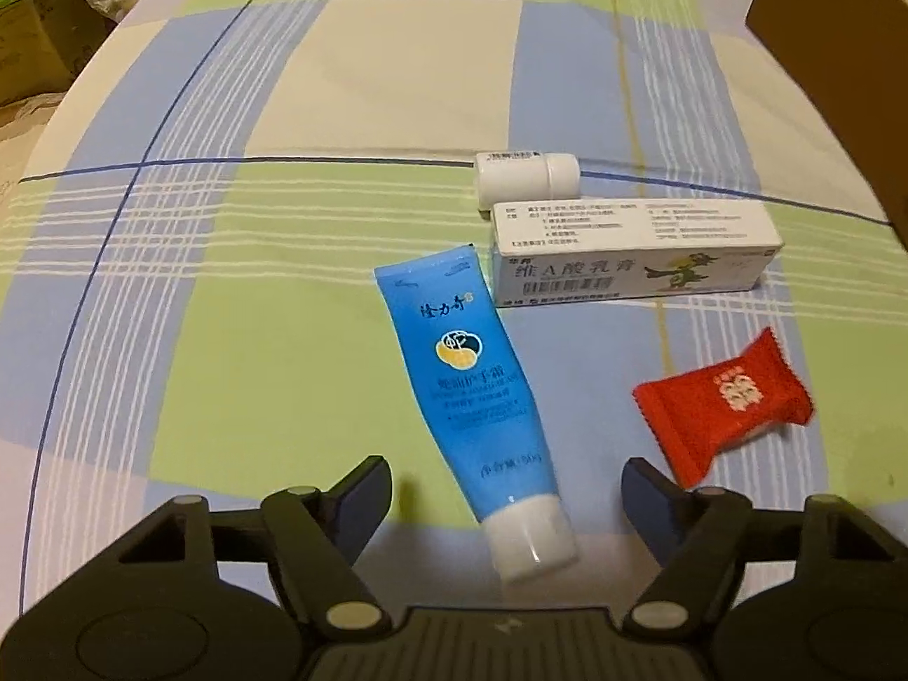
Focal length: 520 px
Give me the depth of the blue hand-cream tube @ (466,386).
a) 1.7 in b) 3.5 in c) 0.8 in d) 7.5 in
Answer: d)
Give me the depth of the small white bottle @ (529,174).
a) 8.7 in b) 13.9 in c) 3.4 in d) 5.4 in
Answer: a)
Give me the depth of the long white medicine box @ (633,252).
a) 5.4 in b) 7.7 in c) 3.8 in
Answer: b)
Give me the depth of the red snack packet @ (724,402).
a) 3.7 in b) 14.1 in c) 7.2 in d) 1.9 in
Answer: c)
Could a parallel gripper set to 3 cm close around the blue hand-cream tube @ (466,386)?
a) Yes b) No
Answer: b)
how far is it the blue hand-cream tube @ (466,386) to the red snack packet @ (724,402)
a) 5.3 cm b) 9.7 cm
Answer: b)
